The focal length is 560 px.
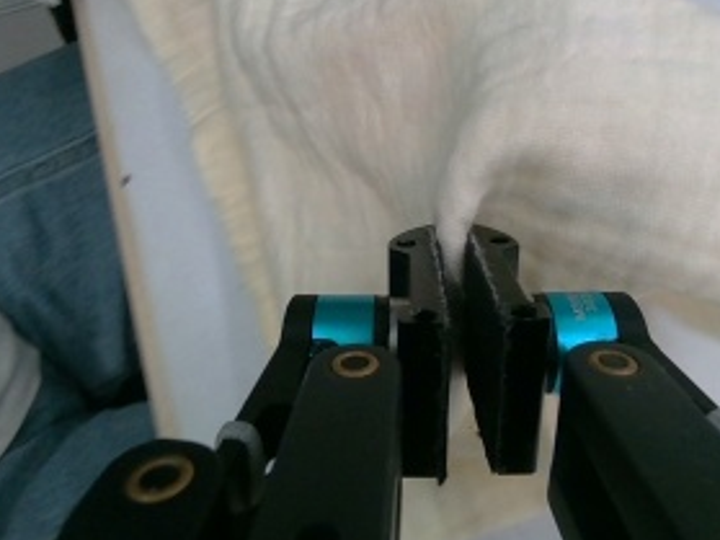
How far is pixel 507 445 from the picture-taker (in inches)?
3.16

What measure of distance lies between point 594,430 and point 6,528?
25.6 centimetres

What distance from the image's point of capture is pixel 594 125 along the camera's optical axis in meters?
0.127

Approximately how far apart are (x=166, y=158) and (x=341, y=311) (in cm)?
12.4

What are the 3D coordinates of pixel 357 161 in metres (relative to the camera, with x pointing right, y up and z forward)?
(-0.001, 0.032, 0.165)

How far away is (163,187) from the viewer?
182 millimetres

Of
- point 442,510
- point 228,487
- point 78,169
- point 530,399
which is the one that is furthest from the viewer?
point 78,169

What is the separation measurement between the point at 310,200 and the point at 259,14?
0.214ft

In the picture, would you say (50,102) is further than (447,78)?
Yes

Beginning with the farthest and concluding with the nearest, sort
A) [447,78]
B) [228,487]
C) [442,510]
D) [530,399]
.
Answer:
1. [447,78]
2. [442,510]
3. [530,399]
4. [228,487]

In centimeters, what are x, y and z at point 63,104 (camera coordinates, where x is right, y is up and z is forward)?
(-15.5, 8.7, 29.9)

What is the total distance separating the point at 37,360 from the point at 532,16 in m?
0.279

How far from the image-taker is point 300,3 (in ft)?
0.575

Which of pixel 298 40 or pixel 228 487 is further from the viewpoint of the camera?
pixel 298 40

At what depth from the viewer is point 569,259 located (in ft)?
0.451

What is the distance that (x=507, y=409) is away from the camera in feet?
0.259

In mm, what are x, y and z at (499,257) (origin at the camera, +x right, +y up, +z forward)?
(24, 2, 93)

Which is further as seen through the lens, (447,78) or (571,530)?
(447,78)

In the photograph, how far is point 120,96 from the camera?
20.1 cm

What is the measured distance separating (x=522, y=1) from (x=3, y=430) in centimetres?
27.9

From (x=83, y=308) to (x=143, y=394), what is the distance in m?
0.067

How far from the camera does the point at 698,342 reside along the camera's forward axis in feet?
0.426

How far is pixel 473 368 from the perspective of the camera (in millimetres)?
91
